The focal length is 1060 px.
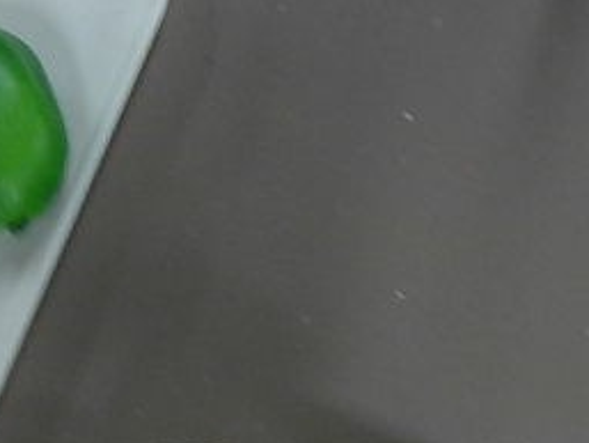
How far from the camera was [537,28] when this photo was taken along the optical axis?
38.0 cm

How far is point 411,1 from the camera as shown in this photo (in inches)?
15.05

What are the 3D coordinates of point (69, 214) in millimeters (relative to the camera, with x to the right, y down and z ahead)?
(-77, -3, 383)

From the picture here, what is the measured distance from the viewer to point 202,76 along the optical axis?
385 mm

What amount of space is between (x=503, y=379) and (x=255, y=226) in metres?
0.103

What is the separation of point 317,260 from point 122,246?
0.224 ft

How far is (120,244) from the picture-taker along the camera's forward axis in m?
0.385

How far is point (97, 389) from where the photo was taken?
1.257ft

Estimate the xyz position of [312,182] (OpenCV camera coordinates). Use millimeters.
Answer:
(7, -14, 382)

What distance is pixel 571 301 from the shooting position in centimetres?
37.6

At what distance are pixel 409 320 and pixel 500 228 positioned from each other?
0.046m

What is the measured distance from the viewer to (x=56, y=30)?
1.268 feet

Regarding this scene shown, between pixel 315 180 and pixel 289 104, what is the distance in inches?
1.14

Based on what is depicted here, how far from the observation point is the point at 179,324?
382 mm

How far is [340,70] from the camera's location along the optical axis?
1.256ft

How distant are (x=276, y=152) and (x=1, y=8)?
110 mm

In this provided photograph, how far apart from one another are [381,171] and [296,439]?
0.098 metres

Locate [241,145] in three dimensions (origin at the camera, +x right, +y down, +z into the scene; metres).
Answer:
(-0.019, -0.027, 0.384)
